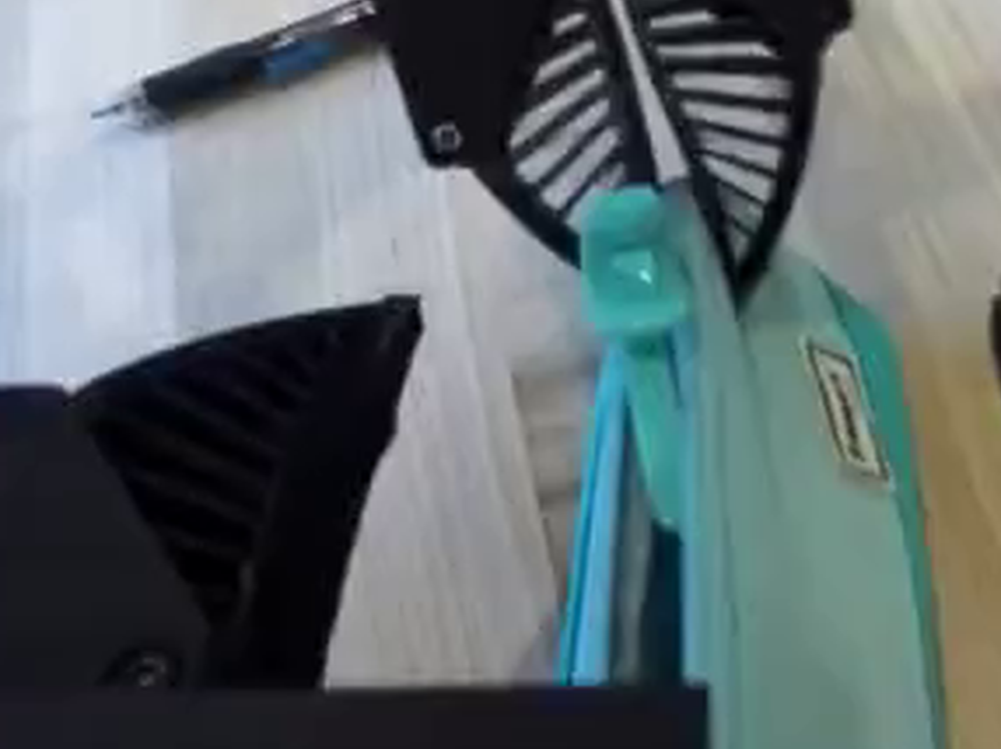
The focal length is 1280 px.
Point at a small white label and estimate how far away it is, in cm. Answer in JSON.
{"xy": [838, 379], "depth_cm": 28.1}
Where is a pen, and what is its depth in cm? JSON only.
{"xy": [295, 50], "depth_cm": 40.6}
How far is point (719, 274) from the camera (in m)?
0.249
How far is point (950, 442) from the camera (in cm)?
32.0
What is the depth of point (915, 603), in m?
0.264
